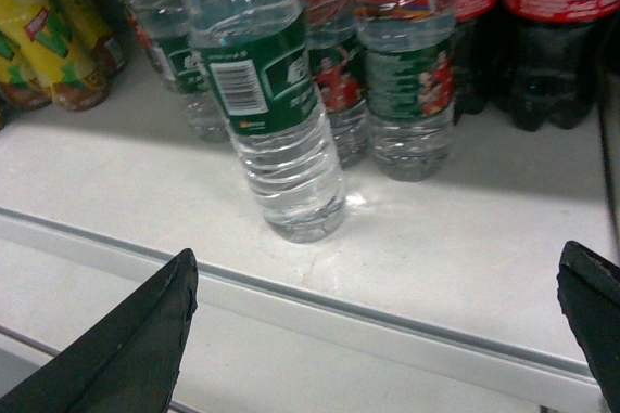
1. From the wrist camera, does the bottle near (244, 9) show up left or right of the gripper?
left
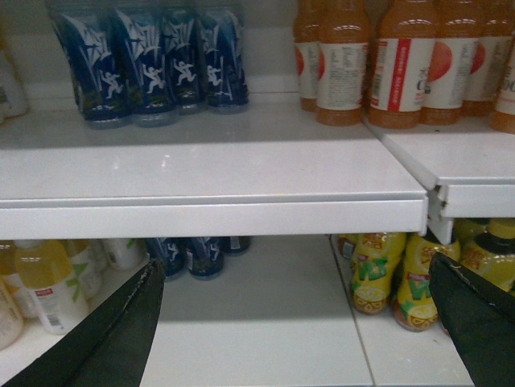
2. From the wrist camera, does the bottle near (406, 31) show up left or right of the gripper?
right
